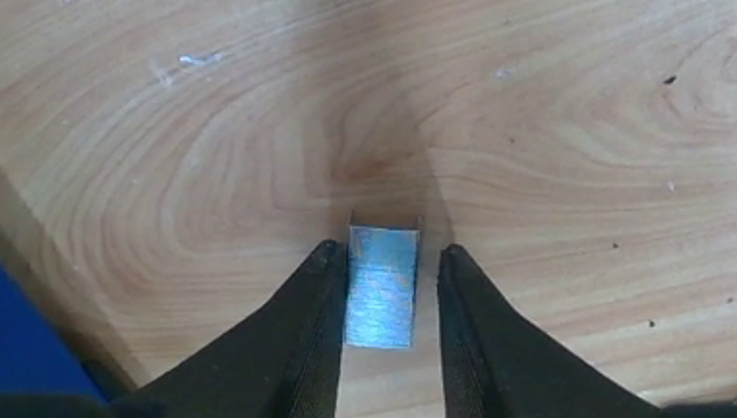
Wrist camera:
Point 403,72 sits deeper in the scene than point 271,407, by fifty-six millimetres.
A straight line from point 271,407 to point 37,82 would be eighty-eight millimetres long.
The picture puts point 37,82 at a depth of one hundred forty-one millimetres.
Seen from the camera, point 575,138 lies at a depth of one hundred thirty-seven millimetres.
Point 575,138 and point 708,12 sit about twenty-nine millimetres from each other.
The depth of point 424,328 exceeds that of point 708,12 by thirty-seven millimetres.
